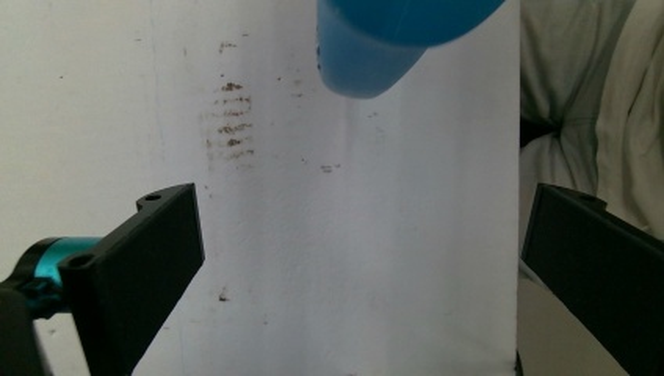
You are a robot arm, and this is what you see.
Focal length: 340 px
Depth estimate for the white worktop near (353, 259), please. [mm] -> about 292 millimetres
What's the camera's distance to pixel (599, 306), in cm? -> about 7.6 centimetres
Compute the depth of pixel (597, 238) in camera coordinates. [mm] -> about 76 millimetres
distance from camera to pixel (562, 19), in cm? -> about 37.9 centimetres
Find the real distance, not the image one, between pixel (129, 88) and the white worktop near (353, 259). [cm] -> about 23.6 centimetres
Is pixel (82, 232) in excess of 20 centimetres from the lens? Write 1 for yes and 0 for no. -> 1
